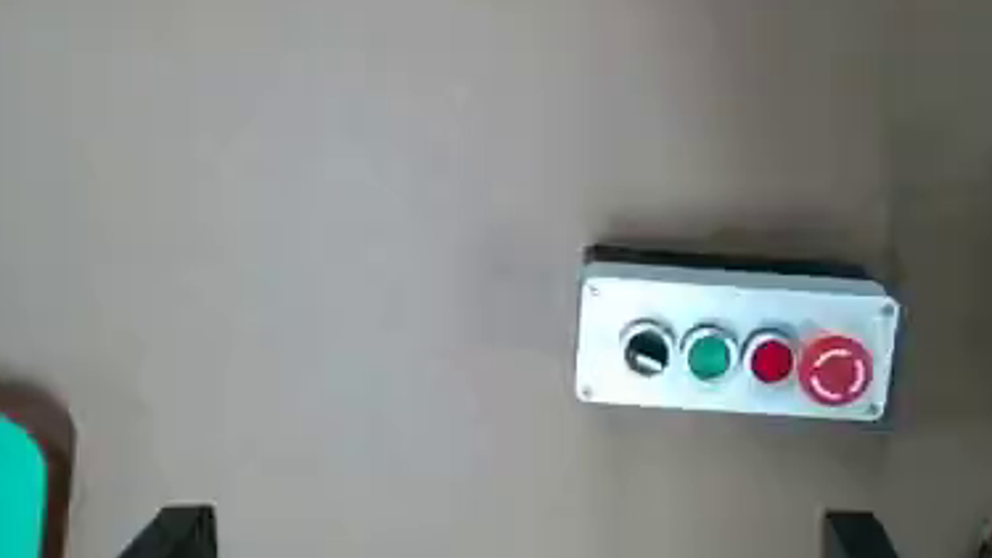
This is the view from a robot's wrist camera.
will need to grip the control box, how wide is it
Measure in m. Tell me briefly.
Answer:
0.080 m, roughly.
